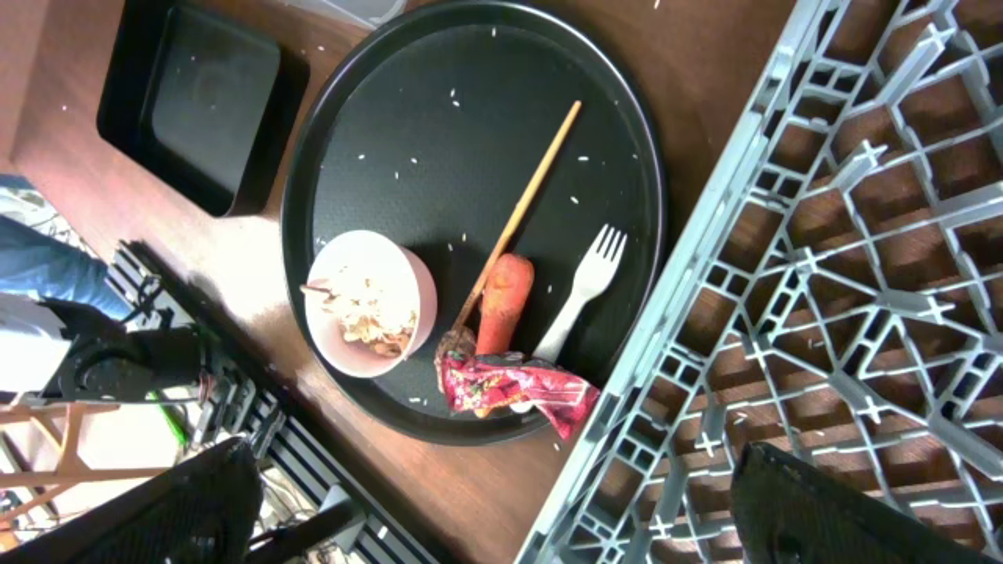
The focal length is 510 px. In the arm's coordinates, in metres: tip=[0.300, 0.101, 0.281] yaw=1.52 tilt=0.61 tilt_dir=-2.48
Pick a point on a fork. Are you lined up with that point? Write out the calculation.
Fork: at (601, 260)
Where the gripper would land, going straight down: (655, 348)
Gap right in the picture ≈ -0.047 m
Gap up in the picture ≈ 0.056 m
Picture right, in the arm's axes = (cos(yaw), sin(yaw)) = (cos(1.52), sin(1.52)) = (0.051, 0.999)
Picture up, in the arm's axes = (-sin(yaw), cos(yaw)) = (-0.999, 0.051)
Move = gap right * picture right + gap up * picture up = -0.047 * (0.051, 0.999) + 0.056 * (-0.999, 0.051) = (-0.058, -0.044) m
New position = tip + move = (0.300, 0.101) + (-0.058, -0.044) = (0.242, 0.057) m
Distance to move = sqrt((-0.058)^2 + (-0.044)^2) = 0.073 m
Lined up (within 0.02 m)? 0.073 >= 0.02, so no
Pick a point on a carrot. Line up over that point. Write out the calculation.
Carrot: at (510, 279)
Where the gripper would land, going straight down: (655, 348)
Gap right in the picture ≈ -0.109 m
Gap up in the picture ≈ 0.042 m
Picture right, in the arm's axes = (cos(yaw), sin(yaw)) = (cos(1.52), sin(1.52)) = (0.051, 0.999)
Picture up, in the arm's axes = (-sin(yaw), cos(yaw)) = (-0.999, 0.051)
Move = gap right * picture right + gap up * picture up = -0.109 * (0.051, 0.999) + 0.042 * (-0.999, 0.051) = (-0.048, -0.107) m
New position = tip + move = (0.300, 0.101) + (-0.048, -0.107) = (0.252, -0.006) m
Distance to move = sqrt((-0.048)^2 + (-0.107)^2) = 0.117 m
Lined up before moving (within 0.02 m)? 0.117 >= 0.02, so no
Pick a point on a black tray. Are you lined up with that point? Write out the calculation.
Black tray: at (492, 49)
Where the gripper would land, going straight down: (655, 348)
Gap right in the picture ≈ -0.137 m
Gap up in the picture ≈ 0.230 m
Picture right, in the arm's axes = (cos(yaw), sin(yaw)) = (cos(1.52), sin(1.52)) = (0.051, 0.999)
Picture up, in the arm's axes = (-sin(yaw), cos(yaw)) = (-0.999, 0.051)
Move = gap right * picture right + gap up * picture up = -0.137 * (0.051, 0.999) + 0.230 * (-0.999, 0.051) = (-0.237, -0.125) m
New position = tip + move = (0.300, 0.101) + (-0.237, -0.125) = (0.063, -0.024) m
Distance to move = sqrt((-0.237)^2 + (-0.125)^2) = 0.268 m
Lined up (within 0.02 m)? 0.268 >= 0.02, so no
